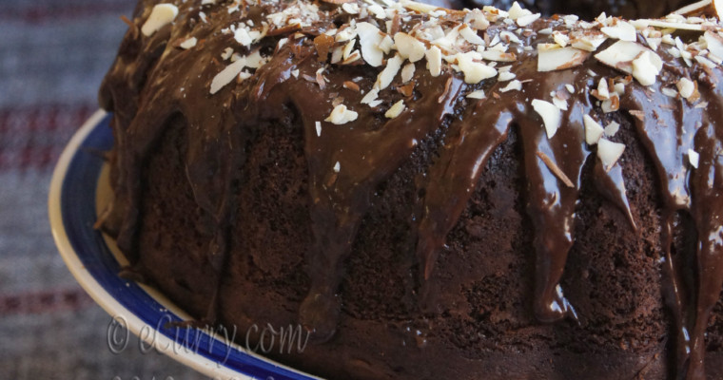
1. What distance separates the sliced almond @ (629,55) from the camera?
10.3 inches
